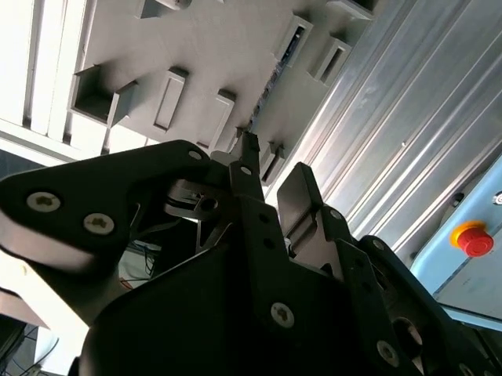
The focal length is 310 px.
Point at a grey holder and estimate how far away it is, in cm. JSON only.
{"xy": [92, 102], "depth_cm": 27.7}
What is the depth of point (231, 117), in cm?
29.8
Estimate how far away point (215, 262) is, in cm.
7.9
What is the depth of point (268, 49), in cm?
26.7
